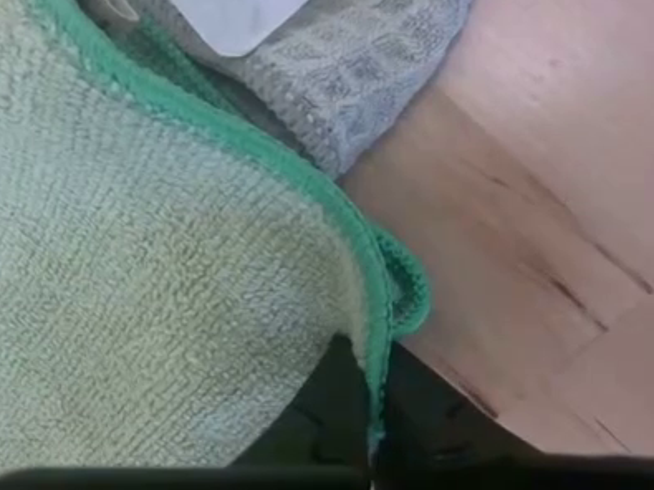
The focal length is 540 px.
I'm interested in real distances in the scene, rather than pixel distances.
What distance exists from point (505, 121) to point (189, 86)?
62mm

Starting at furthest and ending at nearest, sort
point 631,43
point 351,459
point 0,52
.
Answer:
point 0,52 → point 631,43 → point 351,459

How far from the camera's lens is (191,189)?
107 mm

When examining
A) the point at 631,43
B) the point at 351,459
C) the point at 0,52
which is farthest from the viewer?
the point at 0,52

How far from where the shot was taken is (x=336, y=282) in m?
0.102

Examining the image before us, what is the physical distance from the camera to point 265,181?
0.340ft

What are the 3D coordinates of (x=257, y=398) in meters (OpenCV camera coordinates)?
(-0.014, 0.031, 0.109)

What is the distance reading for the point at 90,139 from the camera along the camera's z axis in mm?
111

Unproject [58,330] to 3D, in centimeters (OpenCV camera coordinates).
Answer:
(-5.9, 1.9, 11.5)

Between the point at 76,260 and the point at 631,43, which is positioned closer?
the point at 631,43

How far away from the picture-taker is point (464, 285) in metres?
0.103

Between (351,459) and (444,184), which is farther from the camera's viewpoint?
(444,184)

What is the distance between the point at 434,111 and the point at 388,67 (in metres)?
0.012

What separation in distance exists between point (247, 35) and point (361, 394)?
0.222 feet

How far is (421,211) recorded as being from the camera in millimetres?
103

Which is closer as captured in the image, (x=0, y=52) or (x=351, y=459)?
(x=351, y=459)

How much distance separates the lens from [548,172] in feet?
0.318

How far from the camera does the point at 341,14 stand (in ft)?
0.323

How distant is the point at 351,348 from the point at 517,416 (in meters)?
0.035

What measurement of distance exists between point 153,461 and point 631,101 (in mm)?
115

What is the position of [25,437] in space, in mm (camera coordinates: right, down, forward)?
(-70, 45, 119)

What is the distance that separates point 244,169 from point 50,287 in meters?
0.051

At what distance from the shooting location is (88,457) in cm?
11.7
